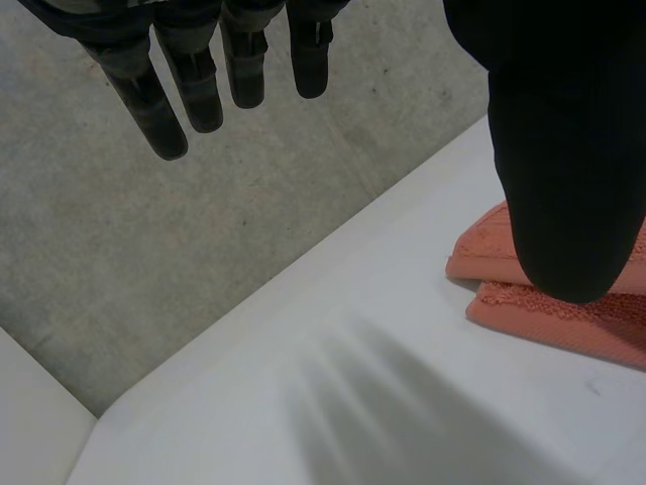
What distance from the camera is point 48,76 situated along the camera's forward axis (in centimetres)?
53.9

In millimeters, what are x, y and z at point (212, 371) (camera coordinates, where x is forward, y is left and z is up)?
(450, 127, -143)

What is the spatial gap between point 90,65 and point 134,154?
132mm

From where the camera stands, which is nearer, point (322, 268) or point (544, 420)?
point (544, 420)

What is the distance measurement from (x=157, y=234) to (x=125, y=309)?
4.90 inches

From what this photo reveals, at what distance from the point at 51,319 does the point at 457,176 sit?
0.612 m

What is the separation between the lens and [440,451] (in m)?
0.187

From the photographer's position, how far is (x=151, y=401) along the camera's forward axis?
1.609 ft

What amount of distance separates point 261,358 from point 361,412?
0.588 ft

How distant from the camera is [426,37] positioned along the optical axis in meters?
0.685

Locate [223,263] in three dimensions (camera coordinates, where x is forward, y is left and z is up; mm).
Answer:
(633, 160, -28)

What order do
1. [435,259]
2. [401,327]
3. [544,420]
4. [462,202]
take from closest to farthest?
[544,420]
[401,327]
[435,259]
[462,202]

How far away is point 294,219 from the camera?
65.7 cm

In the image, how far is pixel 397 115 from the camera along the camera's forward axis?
0.687 metres

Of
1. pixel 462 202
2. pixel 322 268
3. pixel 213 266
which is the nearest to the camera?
pixel 462 202

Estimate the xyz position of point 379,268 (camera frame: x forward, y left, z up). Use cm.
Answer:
(42.0, -5.8, -2.4)

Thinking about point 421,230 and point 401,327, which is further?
point 421,230

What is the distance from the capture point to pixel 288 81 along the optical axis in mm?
629

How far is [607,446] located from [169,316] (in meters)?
0.589

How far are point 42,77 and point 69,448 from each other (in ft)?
1.615

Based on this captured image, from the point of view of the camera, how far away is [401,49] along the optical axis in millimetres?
675

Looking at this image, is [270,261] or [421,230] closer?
[421,230]

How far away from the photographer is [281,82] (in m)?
0.626
